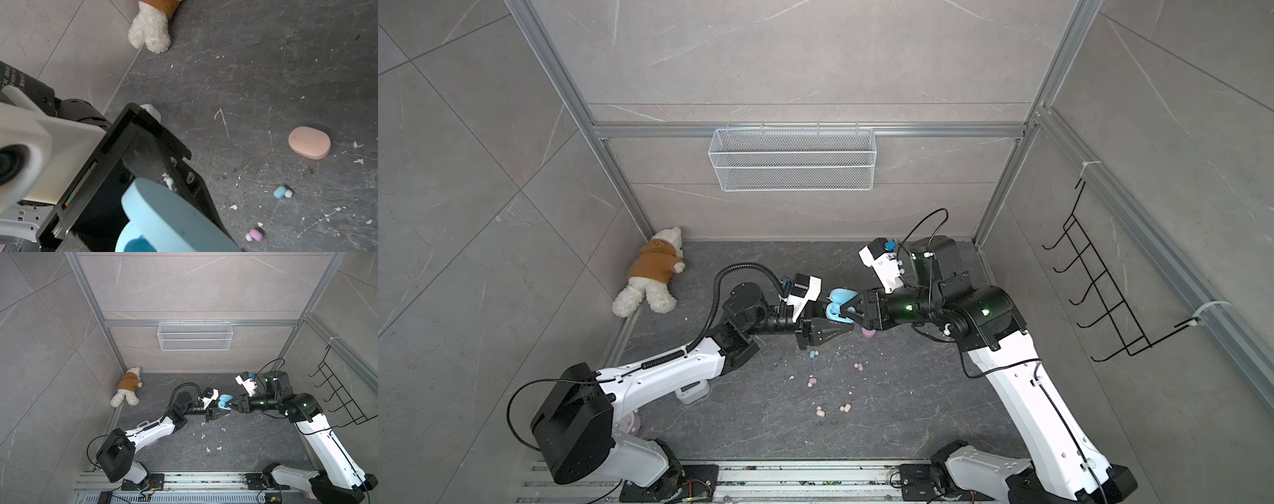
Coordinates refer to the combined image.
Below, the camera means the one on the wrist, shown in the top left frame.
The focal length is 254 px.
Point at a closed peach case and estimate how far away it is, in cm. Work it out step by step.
Position in the image: (310, 142)
Edge pixels: (304, 156), (315, 128)
Apparent size = sqrt((315 - 304)^2 + (156 - 128)^2) = 30 px
Actual size ≈ 4.4 cm
Distance from the camera = focal length * actual size / apparent size = 254 * 4.4 / 30 = 37.3 cm
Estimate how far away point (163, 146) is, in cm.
14.2
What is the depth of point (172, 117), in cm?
60.7
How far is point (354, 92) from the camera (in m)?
0.403
